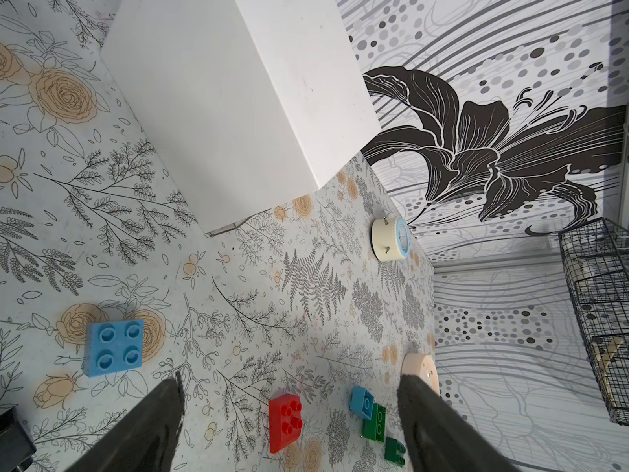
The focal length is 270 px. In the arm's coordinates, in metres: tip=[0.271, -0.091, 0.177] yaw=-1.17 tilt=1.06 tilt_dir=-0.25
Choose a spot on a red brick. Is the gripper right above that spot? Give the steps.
Red brick: at (285, 420)
Where the gripper would land: (135, 357)
Gap right in the image ~ 0.165 m
Gap up in the image ~ -0.073 m
Image right, in the arm's axes = (cos(yaw), sin(yaw)) = (cos(-1.17), sin(-1.17)) = (0.390, -0.921)
Image up, in the arm's axes = (-sin(yaw), cos(yaw)) = (0.921, 0.390)
Move = gap right * image right + gap up * image up = 0.165 * (0.390, -0.921) + (-0.073) * (0.921, 0.390) = (-0.003, -0.180) m
Goal = tip + move = (0.271, -0.091) + (-0.003, -0.180) = (0.268, -0.271) m
Distance to move = sqrt((-0.003)**2 + (-0.180)**2) = 0.180 m
Lined up (within 0.02 m)? 0.180 >= 0.02, so no
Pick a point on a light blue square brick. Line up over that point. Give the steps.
Light blue square brick: at (114, 347)
Where the gripper would land: (135, 357)
Gap right in the image ~ -0.014 m
Gap up in the image ~ 0.006 m
Image right, in the arm's axes = (cos(yaw), sin(yaw)) = (cos(-1.17), sin(-1.17)) = (0.390, -0.921)
Image up, in the arm's axes = (-sin(yaw), cos(yaw)) = (0.921, 0.390)
Move = gap right * image right + gap up * image up = -0.014 * (0.390, -0.921) + 0.006 * (0.921, 0.390) = (0.000, 0.015) m
Goal = tip + move = (0.271, -0.091) + (0.000, 0.015) = (0.271, -0.076) m
Distance to move = sqrt(0.000**2 + 0.015**2) = 0.015 m
Already lined up (within 0.02 m)? 0.015 < 0.02, so yes
